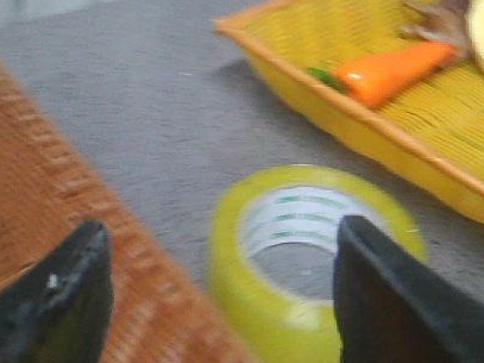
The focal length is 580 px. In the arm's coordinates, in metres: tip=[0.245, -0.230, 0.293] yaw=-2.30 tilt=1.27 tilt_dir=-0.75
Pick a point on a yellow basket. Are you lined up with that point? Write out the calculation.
Yellow basket: pixel (467, 138)
Where the gripper would land if lowered vertically: below the picture
Offset right in the picture ≈ 0.205 m
Offset up in the picture ≈ 0.275 m
Picture right, in the arm's axes = (cos(yaw), sin(yaw)) = (cos(-2.30), sin(-2.30)) = (-0.666, -0.746)
Picture up, in the arm's axes = (-sin(yaw), cos(yaw)) = (0.746, -0.666)
Move = offset right × picture right + offset up × picture up = 0.205 × (-0.666, -0.746) + 0.275 × (0.746, -0.666) = (0.069, -0.336) m
Goal = tip + move = (0.245, -0.230) + (0.069, -0.336) = (0.314, -0.566) m
Distance to move = √(0.069² + (-0.336)²) = 0.343 m
Lined up (within 0.02 m)? 0.343 ≥ 0.02, so no
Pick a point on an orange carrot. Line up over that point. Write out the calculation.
Orange carrot: pixel (372, 79)
Where the gripper would land if lowered vertically: below the picture
Offset right in the picture ≈ 0.128 m
Offset up in the picture ≈ 0.297 m
Picture right, in the arm's axes = (cos(yaw), sin(yaw)) = (cos(-2.30), sin(-2.30)) = (-0.666, -0.746)
Picture up, in the arm's axes = (-sin(yaw), cos(yaw)) = (0.746, -0.666)
Move = offset right × picture right + offset up × picture up = 0.128 × (-0.666, -0.746) + 0.297 × (0.746, -0.666) = (0.136, -0.293) m
Goal = tip + move = (0.245, -0.230) + (0.136, -0.293) = (0.381, -0.523) m
Distance to move = √(0.136² + (-0.293)²) = 0.323 m
Lined up before the move (within 0.02 m)? 0.323 ≥ 0.02, so no
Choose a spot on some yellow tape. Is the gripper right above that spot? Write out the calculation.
Yellow tape: pixel (283, 204)
Where the gripper would land if lowered vertically: below the picture
Offset right in the picture ≈ 0.051 m
Offset up in the picture ≈ 0.171 m
Picture right, in the arm's axes = (cos(yaw), sin(yaw)) = (cos(-2.30), sin(-2.30)) = (-0.666, -0.746)
Picture up, in the arm's axes = (-sin(yaw), cos(yaw)) = (0.746, -0.666)
Move = offset right × picture right + offset up × picture up = 0.051 × (-0.666, -0.746) + 0.171 × (0.746, -0.666) = (0.094, -0.152) m
Goal = tip + move = (0.245, -0.230) + (0.094, -0.152) = (0.339, -0.382) m
Distance to move = √(0.094² + (-0.152)²) = 0.179 m
Lined up (within 0.02 m)? 0.179 ≥ 0.02, so no
